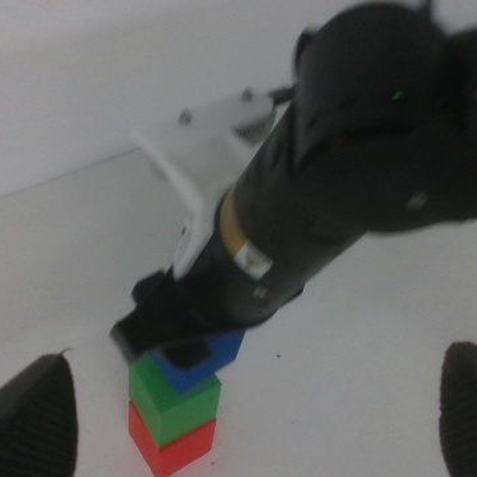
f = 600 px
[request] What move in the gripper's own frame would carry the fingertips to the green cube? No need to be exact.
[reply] 5 cm left, then 19 cm down, then 24 cm forward
